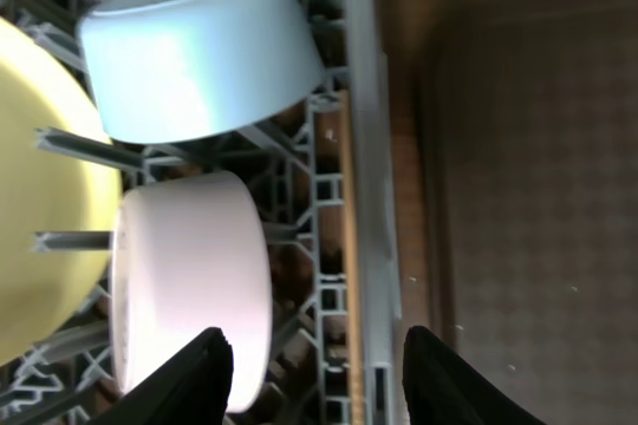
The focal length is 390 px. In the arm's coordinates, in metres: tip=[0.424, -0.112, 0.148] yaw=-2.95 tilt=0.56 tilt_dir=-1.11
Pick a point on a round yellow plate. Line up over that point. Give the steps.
Round yellow plate: pixel (12, 190)
Where the gripper would land: (345, 290)
Error right in the image ≈ -0.178 m
Error up in the image ≈ 0.054 m
Image right, in the arm's axes = (cos(yaw), sin(yaw)) = (cos(-2.95), sin(-2.95)) = (-0.982, -0.190)
Image up, in the arm's axes = (-sin(yaw), cos(yaw)) = (0.190, -0.982)
Move = error right × image right + error up × image up = -0.178 × (-0.982, -0.190) + 0.054 × (0.190, -0.982) = (0.185, -0.019) m
Goal = tip + move = (0.424, -0.112) + (0.185, -0.019) = (0.609, -0.131) m
Distance to move = √(0.185² + (-0.019)²) = 0.186 m
Lined up already (within 0.02 m)? 0.186 ≥ 0.02, so no
